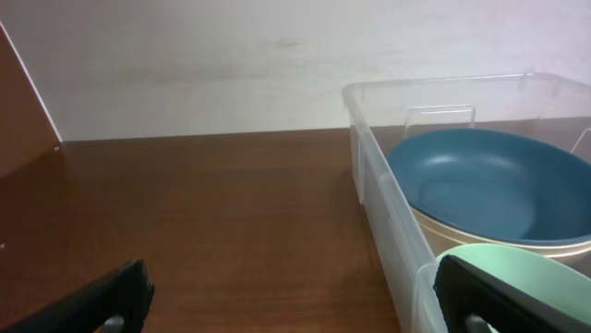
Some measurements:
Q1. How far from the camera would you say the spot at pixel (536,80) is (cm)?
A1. 39.0 cm

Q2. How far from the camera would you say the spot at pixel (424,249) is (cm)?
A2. 15.0 cm

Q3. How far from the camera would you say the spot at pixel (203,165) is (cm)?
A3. 52.6 cm

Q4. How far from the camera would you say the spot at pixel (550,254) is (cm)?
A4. 23.1 cm

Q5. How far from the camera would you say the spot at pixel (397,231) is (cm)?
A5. 17.7 cm

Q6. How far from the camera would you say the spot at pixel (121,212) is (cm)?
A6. 42.0 cm

